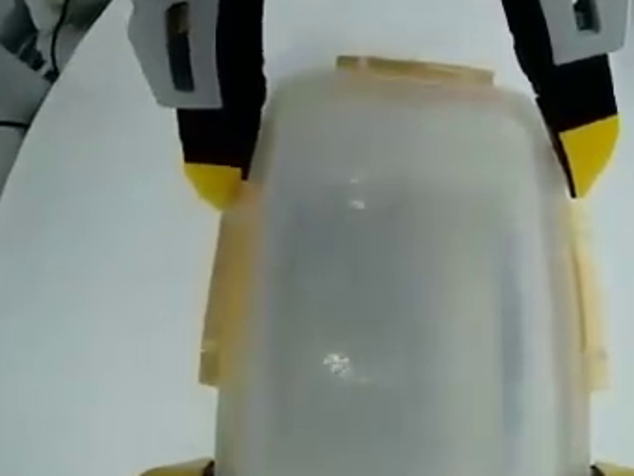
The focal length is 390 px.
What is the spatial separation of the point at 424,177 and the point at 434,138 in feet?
0.069

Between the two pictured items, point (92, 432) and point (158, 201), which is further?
point (158, 201)

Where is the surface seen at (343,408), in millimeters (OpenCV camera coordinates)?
(8, 60, 131)

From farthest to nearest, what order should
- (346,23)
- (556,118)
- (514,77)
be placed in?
(346,23), (514,77), (556,118)

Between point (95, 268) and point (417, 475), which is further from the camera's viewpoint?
point (95, 268)

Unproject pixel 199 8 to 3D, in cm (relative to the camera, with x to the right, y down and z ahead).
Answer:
(-3.1, -5.7, 8.3)

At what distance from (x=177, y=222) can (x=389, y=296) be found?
0.405 ft

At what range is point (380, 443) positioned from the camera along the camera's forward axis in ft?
0.406

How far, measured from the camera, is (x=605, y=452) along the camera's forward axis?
134mm

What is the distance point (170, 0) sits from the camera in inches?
3.19

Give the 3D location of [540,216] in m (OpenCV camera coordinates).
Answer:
(0.095, -0.012, 0.151)

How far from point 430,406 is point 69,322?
195 millimetres

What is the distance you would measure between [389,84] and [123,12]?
32.2 cm

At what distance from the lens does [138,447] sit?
160mm

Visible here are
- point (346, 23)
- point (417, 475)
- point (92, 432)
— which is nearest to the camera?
point (417, 475)

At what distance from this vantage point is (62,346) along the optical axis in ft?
0.606

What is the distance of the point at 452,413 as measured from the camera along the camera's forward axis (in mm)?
125

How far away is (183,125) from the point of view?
0.118 meters

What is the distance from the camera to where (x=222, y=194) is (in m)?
0.139

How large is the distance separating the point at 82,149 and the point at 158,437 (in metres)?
0.198

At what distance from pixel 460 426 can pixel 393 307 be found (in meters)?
0.051

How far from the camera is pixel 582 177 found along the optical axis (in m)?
0.107

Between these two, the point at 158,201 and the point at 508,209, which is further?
the point at 158,201
